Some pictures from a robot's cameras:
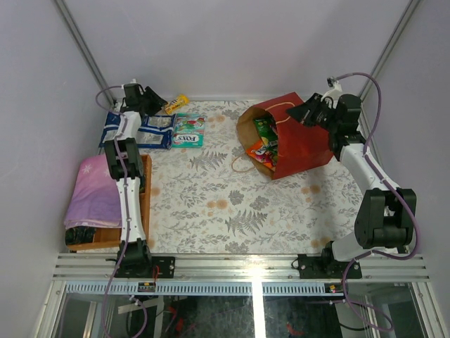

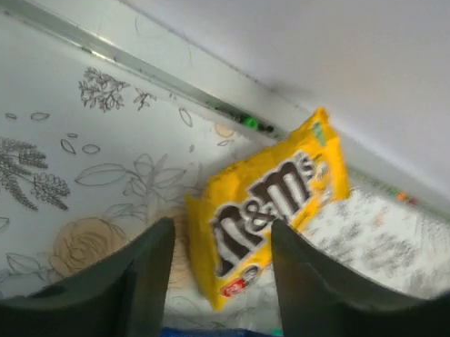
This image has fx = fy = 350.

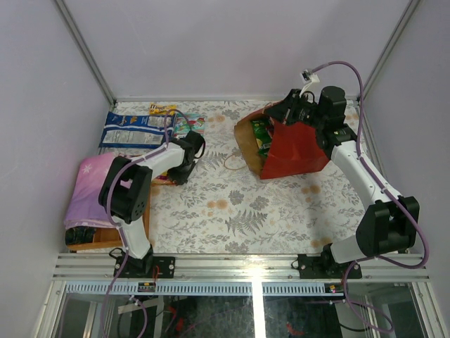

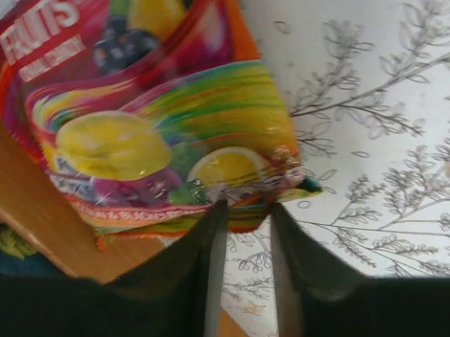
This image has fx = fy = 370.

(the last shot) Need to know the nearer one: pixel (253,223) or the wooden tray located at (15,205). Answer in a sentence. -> Of pixel (253,223) and the wooden tray located at (15,205), nearest the camera position is pixel (253,223).
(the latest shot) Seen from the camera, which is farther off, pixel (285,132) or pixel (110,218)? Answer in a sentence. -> Between pixel (285,132) and pixel (110,218), the one lying at greater depth is pixel (110,218).
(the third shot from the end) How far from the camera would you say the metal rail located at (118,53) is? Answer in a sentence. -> As far as I can tell, the metal rail located at (118,53) is 16.2 cm from the camera.
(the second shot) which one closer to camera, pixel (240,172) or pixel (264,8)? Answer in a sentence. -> Comparing pixel (240,172) and pixel (264,8), the smaller distance from the camera belongs to pixel (264,8).
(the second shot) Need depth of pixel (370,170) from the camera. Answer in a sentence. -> Pixel (370,170) has a depth from the camera of 29.2 cm.
